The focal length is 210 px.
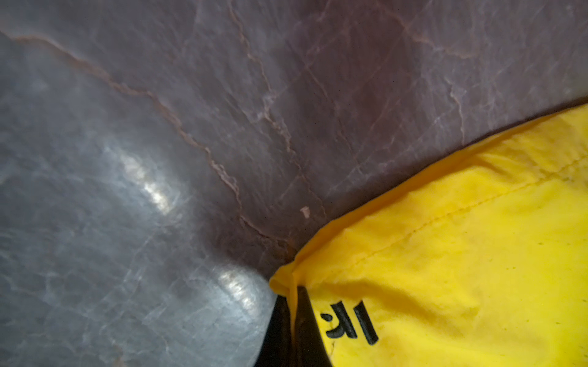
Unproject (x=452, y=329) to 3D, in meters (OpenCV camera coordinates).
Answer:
(0.101, 0.087, 0.130)

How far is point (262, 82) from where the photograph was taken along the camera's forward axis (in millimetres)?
73

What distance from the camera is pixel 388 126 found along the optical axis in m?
0.091

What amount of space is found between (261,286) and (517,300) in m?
0.181

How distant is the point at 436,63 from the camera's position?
0.287 ft

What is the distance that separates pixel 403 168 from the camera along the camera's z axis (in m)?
0.099

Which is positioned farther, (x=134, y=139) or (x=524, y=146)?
(x=524, y=146)

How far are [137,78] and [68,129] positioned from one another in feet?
0.086

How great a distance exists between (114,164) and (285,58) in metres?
0.068

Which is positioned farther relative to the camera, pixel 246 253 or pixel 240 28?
pixel 246 253

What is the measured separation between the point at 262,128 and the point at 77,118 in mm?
57

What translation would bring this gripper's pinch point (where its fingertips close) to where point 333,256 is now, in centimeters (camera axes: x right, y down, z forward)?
(2.1, -1.8, 0.5)

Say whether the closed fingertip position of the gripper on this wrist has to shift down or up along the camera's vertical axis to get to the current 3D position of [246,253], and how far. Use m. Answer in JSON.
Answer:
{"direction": "up", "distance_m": 0.021}

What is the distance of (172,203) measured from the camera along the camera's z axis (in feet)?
0.256

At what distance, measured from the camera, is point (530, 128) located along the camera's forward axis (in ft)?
0.351

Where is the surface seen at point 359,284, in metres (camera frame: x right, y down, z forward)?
(0.035, 0.050, 0.108)

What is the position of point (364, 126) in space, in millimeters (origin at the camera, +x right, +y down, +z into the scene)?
(31, -22, 88)

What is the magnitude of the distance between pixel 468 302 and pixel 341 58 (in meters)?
0.157

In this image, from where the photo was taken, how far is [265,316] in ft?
0.344

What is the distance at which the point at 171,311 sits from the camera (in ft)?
0.298

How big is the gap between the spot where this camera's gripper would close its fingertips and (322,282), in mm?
18

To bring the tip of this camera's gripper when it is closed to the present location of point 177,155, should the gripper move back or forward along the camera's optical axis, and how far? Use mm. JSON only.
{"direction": "back", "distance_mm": 20}

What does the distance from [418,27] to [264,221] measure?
96mm

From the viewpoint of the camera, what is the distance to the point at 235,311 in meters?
0.099

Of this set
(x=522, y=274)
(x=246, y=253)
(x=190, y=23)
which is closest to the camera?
(x=190, y=23)

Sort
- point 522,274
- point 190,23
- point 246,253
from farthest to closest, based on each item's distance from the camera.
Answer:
point 522,274 > point 246,253 > point 190,23

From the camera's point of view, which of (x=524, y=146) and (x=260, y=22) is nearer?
(x=260, y=22)
